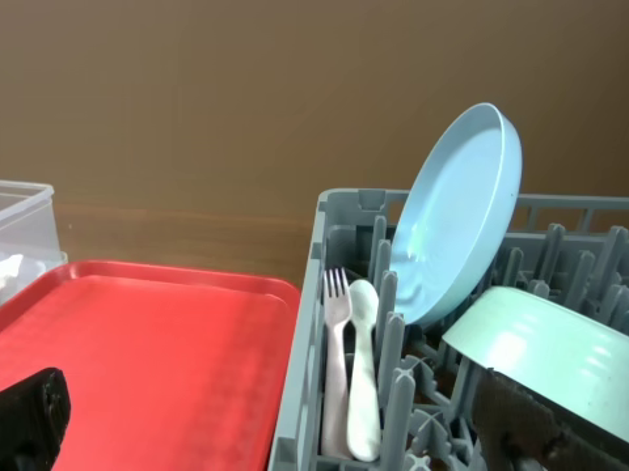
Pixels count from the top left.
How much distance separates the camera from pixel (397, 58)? Close to 53.3 cm.
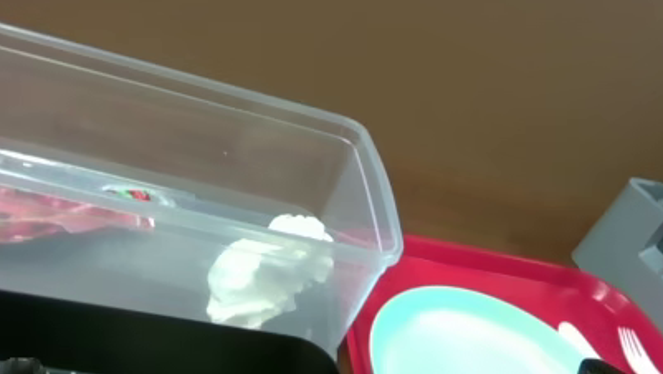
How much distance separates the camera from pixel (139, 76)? Close to 39.5 cm.
